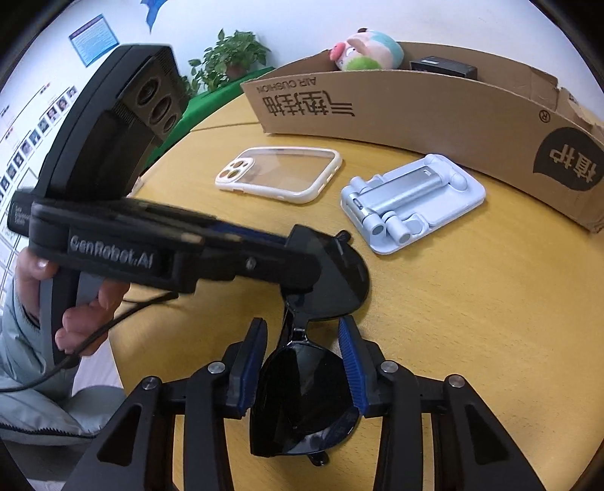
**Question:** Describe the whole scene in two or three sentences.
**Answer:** A wooden-topped table holds a pair of dark sunglasses, a clear phone case with a pale rim, a folded white stand-like device and a long cardboard box with a plush toy in it. Black gripper jaws reach in from the bottom edge, while a person on the left holds a second black gripper device. A green plant and a pale wall with posters are in the background.

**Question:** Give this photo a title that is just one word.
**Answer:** Gripping

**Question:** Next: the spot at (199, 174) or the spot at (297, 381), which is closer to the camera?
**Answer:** the spot at (297, 381)

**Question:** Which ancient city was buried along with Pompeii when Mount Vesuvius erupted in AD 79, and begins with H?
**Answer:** Herculaneum

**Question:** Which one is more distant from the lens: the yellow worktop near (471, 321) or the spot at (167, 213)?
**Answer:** the spot at (167, 213)

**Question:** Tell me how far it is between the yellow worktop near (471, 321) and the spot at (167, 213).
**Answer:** 20.6 cm

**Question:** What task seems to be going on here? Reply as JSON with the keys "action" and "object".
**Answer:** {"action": "grasping with handheld grippers", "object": "sunglasses"}

